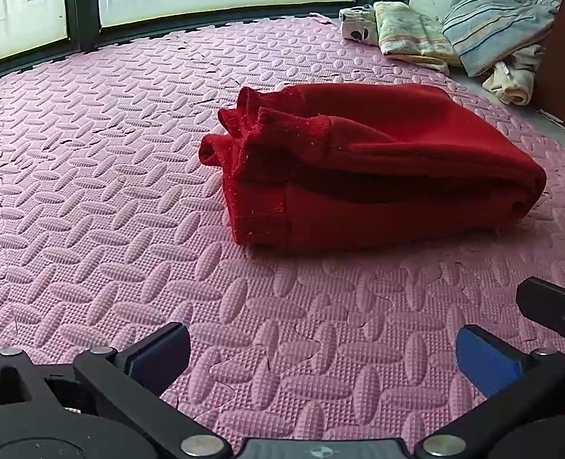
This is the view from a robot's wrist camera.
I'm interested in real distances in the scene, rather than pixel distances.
If I drew a straight line from point <356, 252> to point <74, 42>, how long would it be?
Answer:
57.8 centimeters
In the actual world, point <377, 45> is how far from point <295, 30>?
Answer:
14.2 centimeters
From this vantage point, how far off is point <356, 252>?
Answer:
28.0 centimeters
Would you say point <295, 30> lies more than 100 centimeters from where the camera is?
Answer:
No
